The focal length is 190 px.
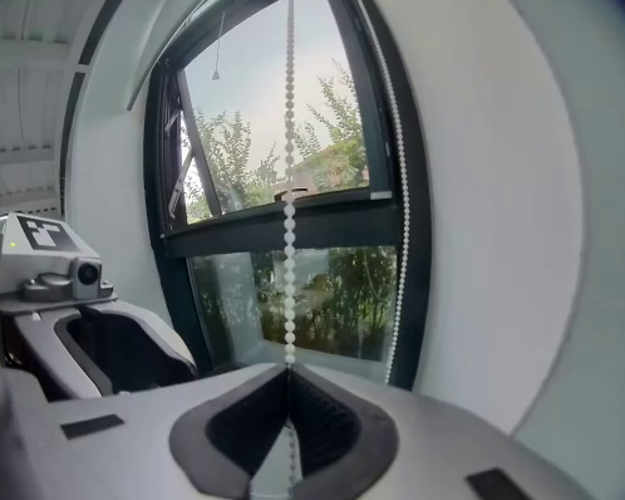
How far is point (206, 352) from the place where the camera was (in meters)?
0.684

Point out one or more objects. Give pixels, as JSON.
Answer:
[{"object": "beads", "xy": [289, 197]}]

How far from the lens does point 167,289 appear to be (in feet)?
1.852

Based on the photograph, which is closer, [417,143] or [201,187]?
[417,143]

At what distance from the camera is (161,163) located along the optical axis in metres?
0.525

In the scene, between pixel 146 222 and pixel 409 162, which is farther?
pixel 146 222

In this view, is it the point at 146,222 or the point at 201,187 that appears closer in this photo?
the point at 146,222

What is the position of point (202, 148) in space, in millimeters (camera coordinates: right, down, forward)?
(-421, -409, 636)

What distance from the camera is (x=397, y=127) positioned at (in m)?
0.237

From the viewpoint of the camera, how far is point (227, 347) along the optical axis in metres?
0.766

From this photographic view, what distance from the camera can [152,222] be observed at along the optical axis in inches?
20.70

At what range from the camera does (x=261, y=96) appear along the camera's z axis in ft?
1.667

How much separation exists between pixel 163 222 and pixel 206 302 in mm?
367

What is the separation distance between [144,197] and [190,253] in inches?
11.18

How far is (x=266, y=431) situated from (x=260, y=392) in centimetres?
2.8

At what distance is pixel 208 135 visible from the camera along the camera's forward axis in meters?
0.612

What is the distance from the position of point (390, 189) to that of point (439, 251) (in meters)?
0.118

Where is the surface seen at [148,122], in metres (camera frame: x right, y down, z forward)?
(-0.579, -0.488, 0.485)
